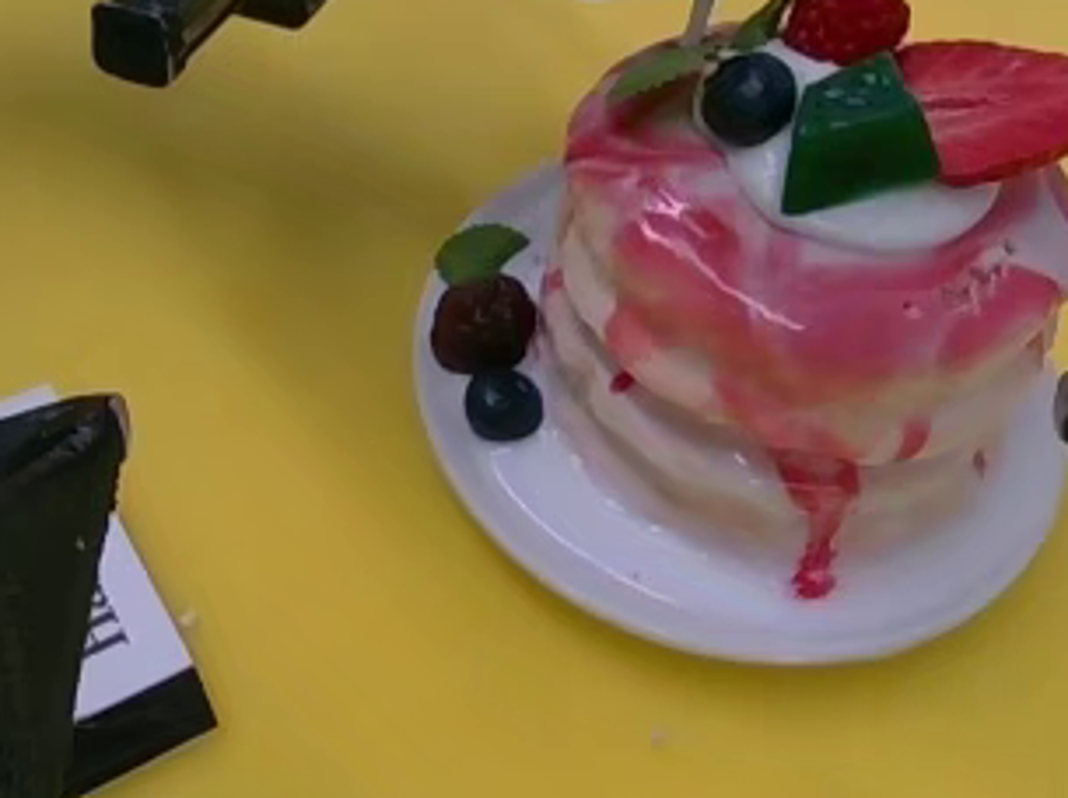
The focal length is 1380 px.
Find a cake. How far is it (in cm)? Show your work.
Position in the image: (821, 253)
Edges: (566, 183), (1044, 365)
Apparent span = √((1044 − 566)² + (365 − 183)²) = 511 px
Actual span ≈ 8.1 cm
Depth = focal length × actual span / apparent span = 1380 × 8.1 / 511 = 21.9 cm
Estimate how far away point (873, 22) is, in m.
0.215
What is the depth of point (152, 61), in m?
0.198
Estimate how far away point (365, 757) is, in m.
0.216
